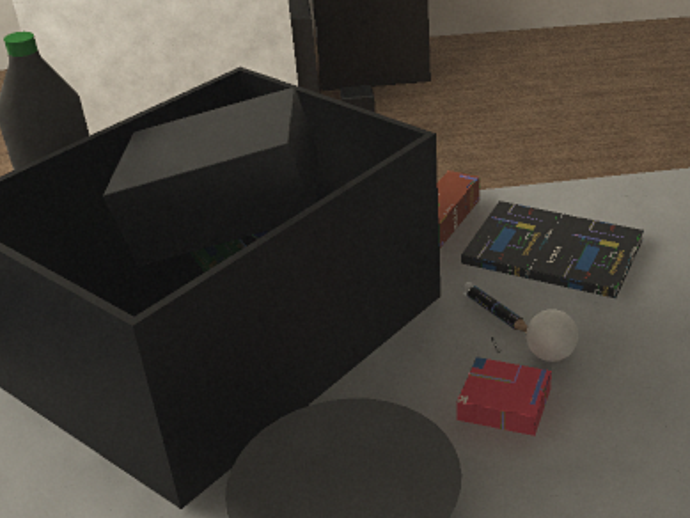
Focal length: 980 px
camera-nearest of the box at column 504, row 396 and the book at column 554, row 249	The box.
the ball at column 552, row 336 distance from pixel column 89, row 440	479 mm.
the ball at column 552, row 336 distance from lens	1026 mm.
Euclidean distance the book at column 554, row 249 to pixel column 607, row 261	70 mm.
nearer to lens (pixel column 479, row 201 / pixel column 378, row 295)	Pixel column 378, row 295.
farther one between pixel column 89, row 440 and pixel column 607, row 261	Pixel column 607, row 261.
pixel column 493, row 313 to the box at column 504, row 396 dist	162 mm.
viewer distance to pixel column 493, row 313	1126 mm.
